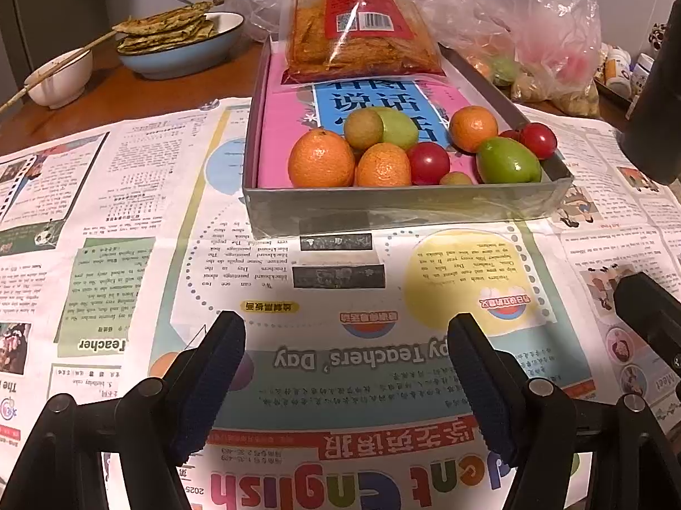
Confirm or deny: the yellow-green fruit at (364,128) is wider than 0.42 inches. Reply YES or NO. YES
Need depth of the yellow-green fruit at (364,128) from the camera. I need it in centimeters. 20.5 centimeters
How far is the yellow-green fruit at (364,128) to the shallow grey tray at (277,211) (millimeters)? 73 millimeters
